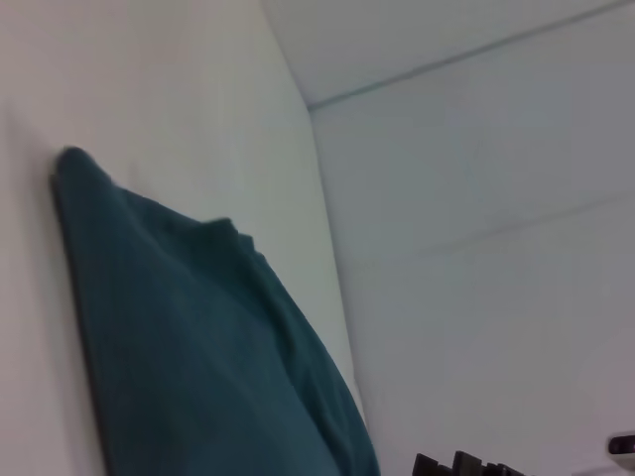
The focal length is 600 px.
Q: From where this photo was taken, how far away is the surface at (412, 60), in inches?
A: 45.0
Q: Is the surface at (351, 127) more in the foreground than the surface at (594, 367)? (Y/N)
A: N
Q: Say the depth of the surface at (73, 227). In inches, please.
A: 11.1
